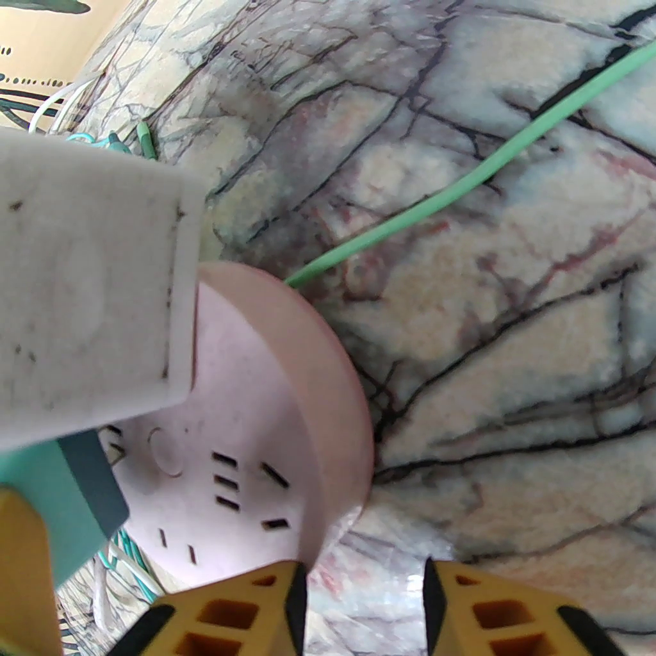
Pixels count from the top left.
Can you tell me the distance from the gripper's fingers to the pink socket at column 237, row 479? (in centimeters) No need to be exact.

4

